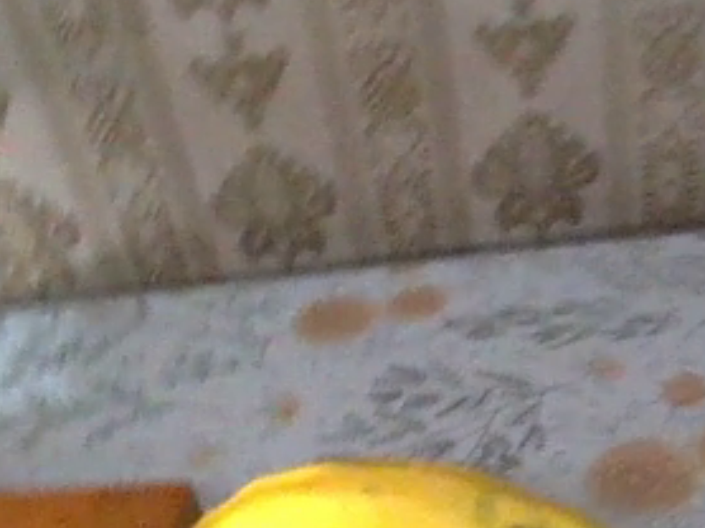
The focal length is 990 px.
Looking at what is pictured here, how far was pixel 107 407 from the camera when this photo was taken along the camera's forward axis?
0.457 m

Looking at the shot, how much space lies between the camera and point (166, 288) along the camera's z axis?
1.792 feet

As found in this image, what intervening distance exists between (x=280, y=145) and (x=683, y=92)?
207mm

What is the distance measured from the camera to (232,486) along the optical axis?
15.62 inches

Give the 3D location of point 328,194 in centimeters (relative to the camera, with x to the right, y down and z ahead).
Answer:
(-1.1, -3.6, 53.8)

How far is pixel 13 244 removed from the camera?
0.568 metres

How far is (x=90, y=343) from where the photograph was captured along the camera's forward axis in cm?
50.6

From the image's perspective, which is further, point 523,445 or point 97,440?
point 97,440

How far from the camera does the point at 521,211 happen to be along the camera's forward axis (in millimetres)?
535

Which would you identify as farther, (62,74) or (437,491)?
(62,74)

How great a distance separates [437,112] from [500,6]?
62 mm

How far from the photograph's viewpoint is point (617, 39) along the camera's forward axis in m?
0.484

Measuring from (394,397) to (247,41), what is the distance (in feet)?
0.631

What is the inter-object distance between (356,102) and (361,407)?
0.167 m

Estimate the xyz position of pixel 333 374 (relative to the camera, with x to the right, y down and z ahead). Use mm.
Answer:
(-8, 50, 447)

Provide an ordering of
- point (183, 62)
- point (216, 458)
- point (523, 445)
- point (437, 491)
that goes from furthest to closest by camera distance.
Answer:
point (183, 62), point (216, 458), point (523, 445), point (437, 491)

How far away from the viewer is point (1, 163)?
0.544 m

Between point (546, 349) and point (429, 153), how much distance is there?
0.136 meters

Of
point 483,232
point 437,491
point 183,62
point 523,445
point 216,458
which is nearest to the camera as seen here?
point 437,491

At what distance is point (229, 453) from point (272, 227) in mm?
168

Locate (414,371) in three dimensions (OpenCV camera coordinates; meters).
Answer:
(0.028, 0.048, 0.438)

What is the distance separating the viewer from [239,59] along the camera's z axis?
0.506m

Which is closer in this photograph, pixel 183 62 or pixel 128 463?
pixel 128 463
